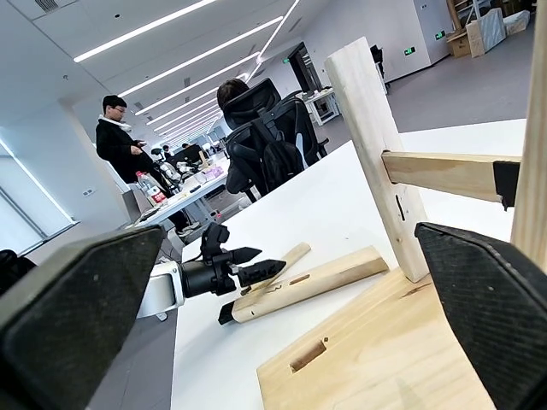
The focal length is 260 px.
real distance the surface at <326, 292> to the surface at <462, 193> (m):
0.216
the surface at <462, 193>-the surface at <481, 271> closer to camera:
surface at <481, 271>
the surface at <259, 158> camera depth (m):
1.282
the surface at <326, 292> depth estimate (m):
0.341
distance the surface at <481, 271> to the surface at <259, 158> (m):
1.266
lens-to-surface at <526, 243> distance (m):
0.122
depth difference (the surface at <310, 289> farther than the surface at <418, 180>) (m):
0.136
